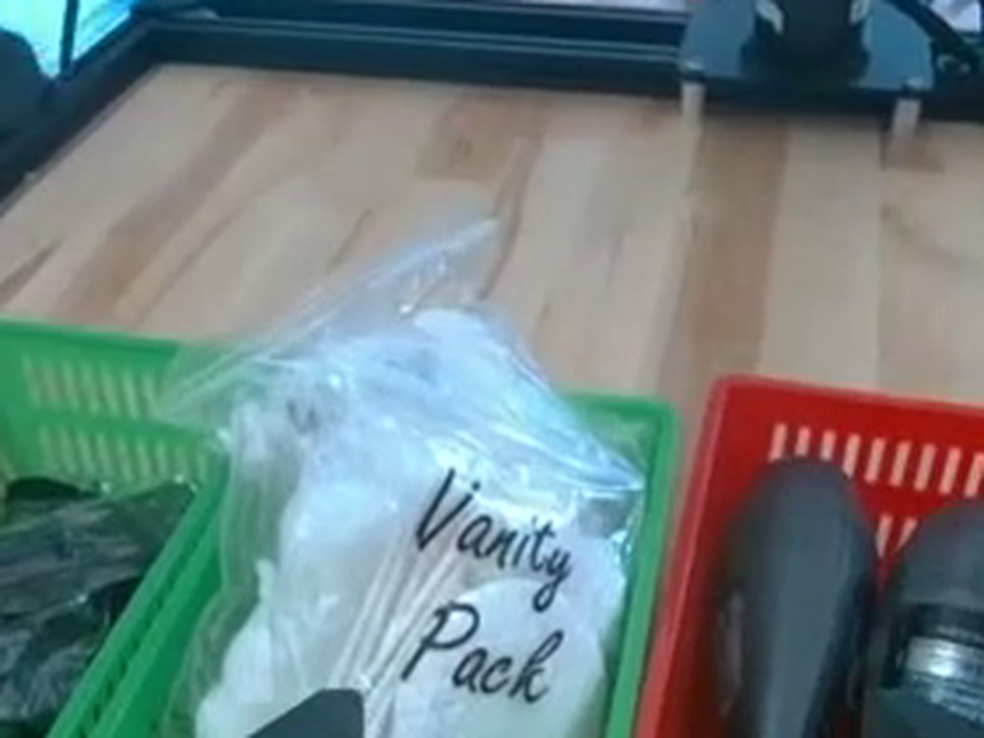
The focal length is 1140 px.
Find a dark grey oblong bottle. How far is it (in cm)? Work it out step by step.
Pixel: (789, 606)
Edge pixels: (710, 629), (856, 652)
Size in the image = sqrt((856 - 710)^2 + (652 - 629)^2) = 148 px
Physical size: about 3.6 cm
Depth = focal length * physical size / size in the image = 1140 * 3.6 / 148 = 27.7 cm
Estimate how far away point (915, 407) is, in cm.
31.8
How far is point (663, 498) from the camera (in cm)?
29.4
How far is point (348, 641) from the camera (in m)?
0.235
